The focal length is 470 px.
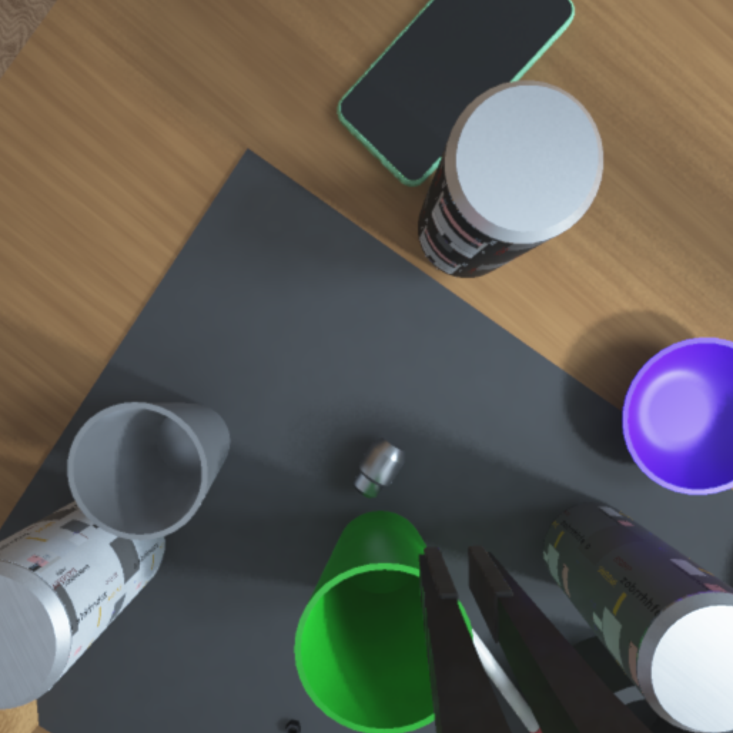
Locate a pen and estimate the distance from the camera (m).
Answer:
(508, 689), 0.319 m

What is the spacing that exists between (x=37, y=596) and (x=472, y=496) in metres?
0.250

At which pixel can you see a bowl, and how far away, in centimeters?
(699, 415), 31.3 centimeters

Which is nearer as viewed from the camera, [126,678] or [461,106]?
[461,106]

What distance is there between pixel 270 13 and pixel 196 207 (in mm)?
133

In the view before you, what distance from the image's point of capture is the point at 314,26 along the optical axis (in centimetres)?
30.7

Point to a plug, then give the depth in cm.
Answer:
(378, 467), 29.6 cm

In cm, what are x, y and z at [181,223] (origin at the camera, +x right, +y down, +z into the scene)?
(-12.4, -9.5, 31.5)

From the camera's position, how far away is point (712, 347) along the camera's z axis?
0.293m

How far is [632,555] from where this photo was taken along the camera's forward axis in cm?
24.5

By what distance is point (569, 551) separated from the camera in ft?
0.932

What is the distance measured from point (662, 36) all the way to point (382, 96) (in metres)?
0.186

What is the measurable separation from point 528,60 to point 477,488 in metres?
0.280

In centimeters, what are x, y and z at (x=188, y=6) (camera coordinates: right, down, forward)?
(-11.5, -23.2, 30.7)

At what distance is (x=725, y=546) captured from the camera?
0.322m

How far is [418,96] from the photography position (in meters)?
0.301

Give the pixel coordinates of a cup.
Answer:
(370, 631)

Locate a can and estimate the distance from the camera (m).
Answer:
[663,619], 0.203 m

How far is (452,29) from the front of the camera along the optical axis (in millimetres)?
298

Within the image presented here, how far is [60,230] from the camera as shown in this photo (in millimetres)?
316
